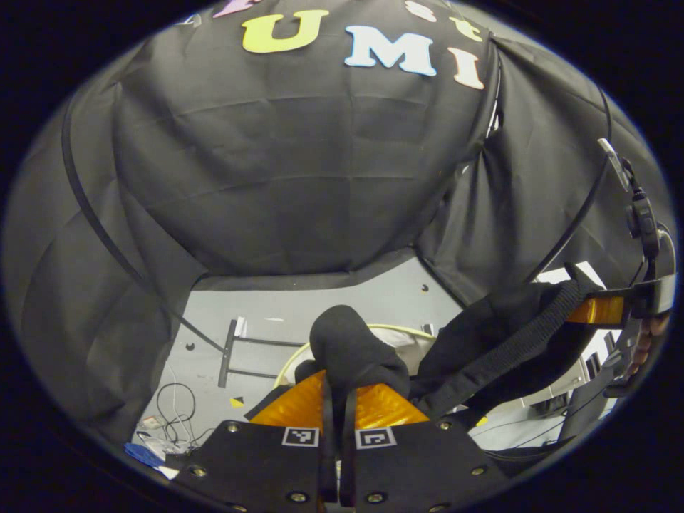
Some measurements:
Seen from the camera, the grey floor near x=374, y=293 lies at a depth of 974 millimeters.
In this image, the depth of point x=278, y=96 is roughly 502 millimeters.
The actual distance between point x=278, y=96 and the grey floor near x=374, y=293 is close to 930 millimeters.
